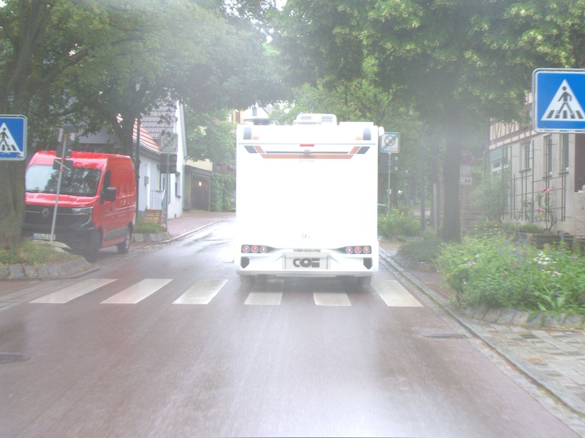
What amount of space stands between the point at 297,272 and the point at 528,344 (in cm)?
617

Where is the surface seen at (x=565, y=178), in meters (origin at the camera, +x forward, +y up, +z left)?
(35.85, 1.16, -7.84)

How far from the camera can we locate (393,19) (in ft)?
80.1

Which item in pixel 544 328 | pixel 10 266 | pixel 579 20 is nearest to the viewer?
pixel 544 328

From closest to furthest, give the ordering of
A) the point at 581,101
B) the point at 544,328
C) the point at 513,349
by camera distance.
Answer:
the point at 513,349, the point at 544,328, the point at 581,101

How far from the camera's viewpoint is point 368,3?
82.8ft

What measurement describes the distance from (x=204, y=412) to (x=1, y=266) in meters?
13.7

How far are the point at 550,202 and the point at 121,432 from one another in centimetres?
3049

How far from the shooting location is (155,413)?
8871 mm

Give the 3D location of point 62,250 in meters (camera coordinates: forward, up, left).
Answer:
(24.34, -0.60, 4.46)

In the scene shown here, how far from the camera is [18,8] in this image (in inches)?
1115

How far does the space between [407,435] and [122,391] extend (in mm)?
2611

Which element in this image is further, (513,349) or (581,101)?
(581,101)

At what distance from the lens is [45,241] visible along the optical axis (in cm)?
2476

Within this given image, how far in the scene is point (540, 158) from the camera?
38577 millimetres

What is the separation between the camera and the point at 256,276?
19.0m

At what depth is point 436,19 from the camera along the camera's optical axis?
991 inches

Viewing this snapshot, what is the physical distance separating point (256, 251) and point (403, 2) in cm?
778

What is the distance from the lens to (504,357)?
40.6 ft

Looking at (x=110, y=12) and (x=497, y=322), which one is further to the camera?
(x=110, y=12)

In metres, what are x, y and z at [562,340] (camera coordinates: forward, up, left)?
(13.59, -1.32, -2.93)

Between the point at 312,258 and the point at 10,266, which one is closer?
the point at 312,258

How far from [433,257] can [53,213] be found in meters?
8.27
